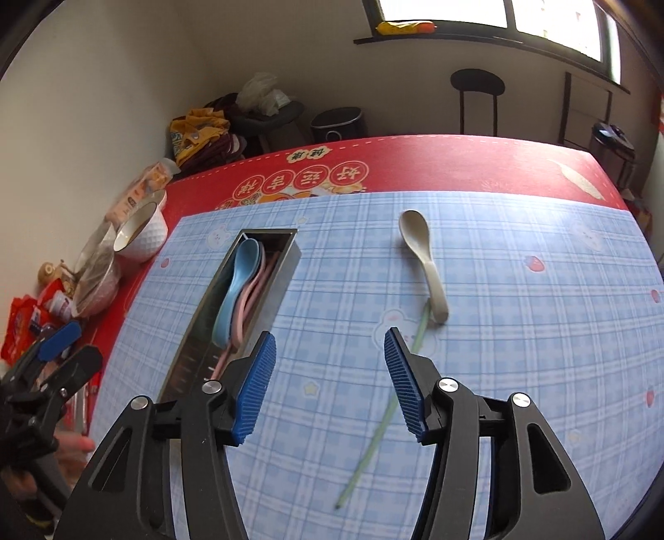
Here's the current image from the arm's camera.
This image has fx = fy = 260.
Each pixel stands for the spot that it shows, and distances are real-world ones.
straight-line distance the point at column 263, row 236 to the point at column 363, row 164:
23.6 centimetres
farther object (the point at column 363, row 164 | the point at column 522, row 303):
the point at column 363, row 164
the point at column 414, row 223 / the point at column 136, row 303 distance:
50.5 centimetres
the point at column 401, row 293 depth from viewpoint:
27.0 centimetres
